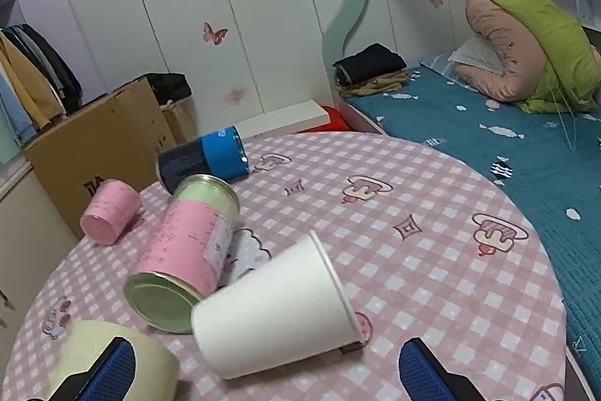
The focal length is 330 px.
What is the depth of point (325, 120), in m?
1.380
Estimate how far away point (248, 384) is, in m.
0.203
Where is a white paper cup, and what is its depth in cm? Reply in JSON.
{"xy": [287, 311], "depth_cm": 16.7}
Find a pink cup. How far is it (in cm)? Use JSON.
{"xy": [115, 203], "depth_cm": 38.9}
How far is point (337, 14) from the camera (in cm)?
131.6
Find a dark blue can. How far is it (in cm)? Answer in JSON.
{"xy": [216, 155], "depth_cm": 39.0}
